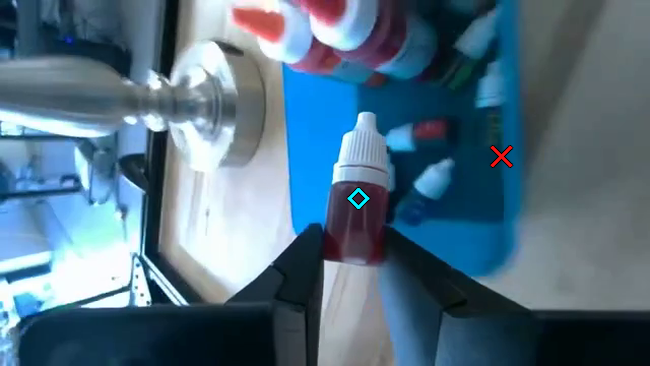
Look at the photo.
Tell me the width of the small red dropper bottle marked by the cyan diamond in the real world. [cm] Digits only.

1.7

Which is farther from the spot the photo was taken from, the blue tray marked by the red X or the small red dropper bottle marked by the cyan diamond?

blue tray

